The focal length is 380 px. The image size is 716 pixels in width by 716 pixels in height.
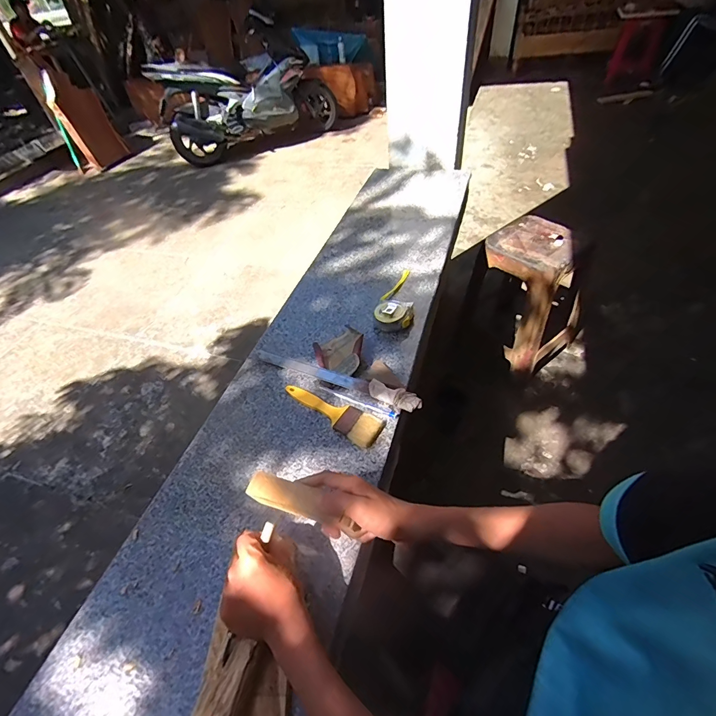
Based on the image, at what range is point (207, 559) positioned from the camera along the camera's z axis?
0.470m

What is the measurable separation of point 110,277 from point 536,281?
2452 millimetres

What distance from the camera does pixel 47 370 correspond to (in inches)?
73.95

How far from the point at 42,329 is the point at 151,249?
0.814 metres

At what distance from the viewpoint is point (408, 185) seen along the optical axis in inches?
42.99

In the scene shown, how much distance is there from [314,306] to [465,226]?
157.2 centimetres

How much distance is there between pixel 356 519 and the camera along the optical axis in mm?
370

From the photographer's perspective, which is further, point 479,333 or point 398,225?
point 479,333

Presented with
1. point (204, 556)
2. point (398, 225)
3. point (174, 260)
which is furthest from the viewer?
point (174, 260)

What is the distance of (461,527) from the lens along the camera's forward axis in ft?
1.241

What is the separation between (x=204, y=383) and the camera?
1.768 meters

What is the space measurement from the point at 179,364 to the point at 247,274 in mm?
746

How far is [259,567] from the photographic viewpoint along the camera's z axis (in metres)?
0.374

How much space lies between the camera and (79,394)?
176.8cm

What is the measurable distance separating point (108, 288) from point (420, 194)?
2.121 meters

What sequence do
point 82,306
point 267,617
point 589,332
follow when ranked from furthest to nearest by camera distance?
1. point 82,306
2. point 589,332
3. point 267,617

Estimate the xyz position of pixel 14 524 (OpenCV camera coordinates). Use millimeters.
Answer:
(-1247, 605, 1369)

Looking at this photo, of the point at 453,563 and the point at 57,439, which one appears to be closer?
the point at 453,563

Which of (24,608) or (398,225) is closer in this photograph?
(398,225)

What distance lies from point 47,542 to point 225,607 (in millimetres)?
1397

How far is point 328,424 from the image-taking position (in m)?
0.581

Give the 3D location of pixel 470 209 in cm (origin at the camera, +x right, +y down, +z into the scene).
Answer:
(65.6, -86.2, 219.3)

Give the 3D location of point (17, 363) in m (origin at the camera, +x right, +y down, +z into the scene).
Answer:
(-1.723, 0.028, 1.908)
